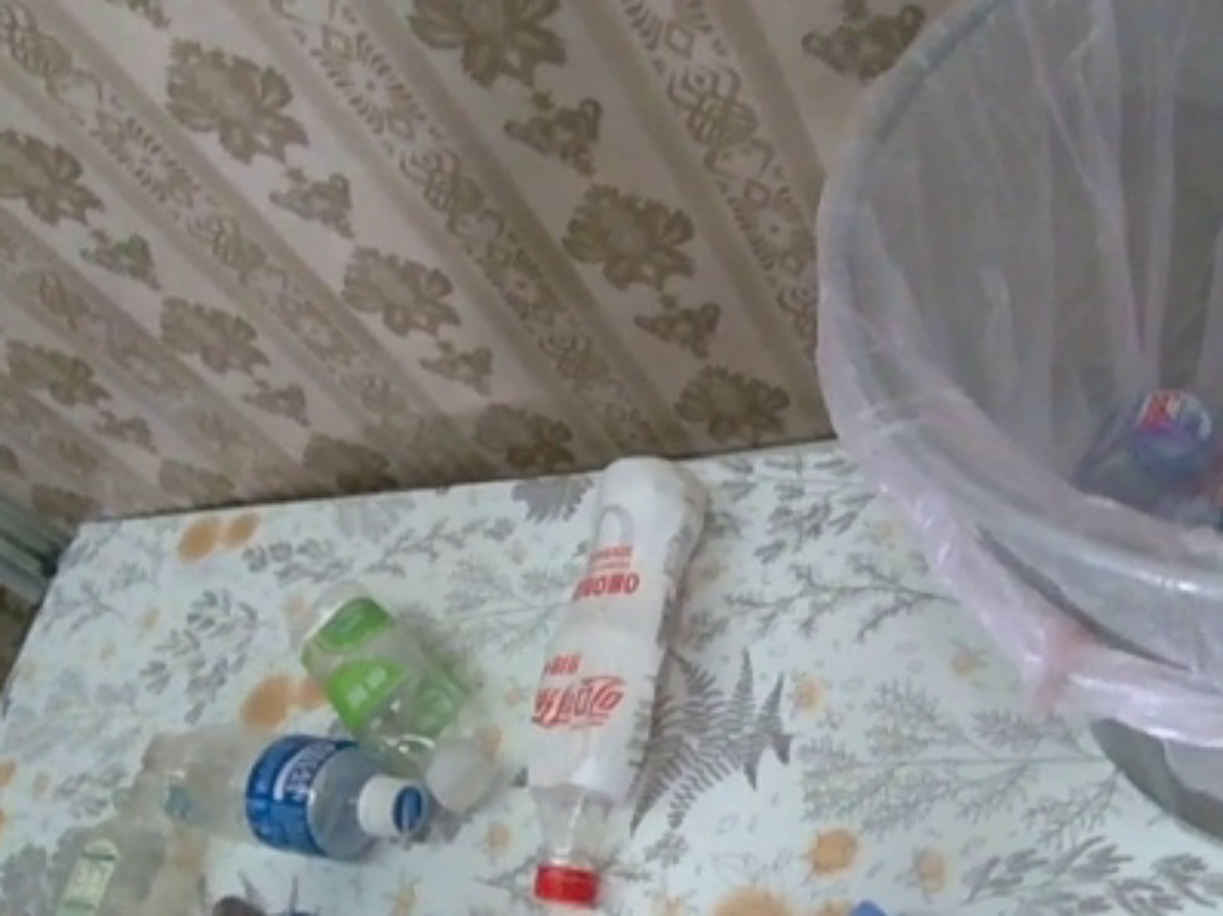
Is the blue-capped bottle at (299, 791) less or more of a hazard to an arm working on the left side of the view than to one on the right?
more
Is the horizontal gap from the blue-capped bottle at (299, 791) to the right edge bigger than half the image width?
yes
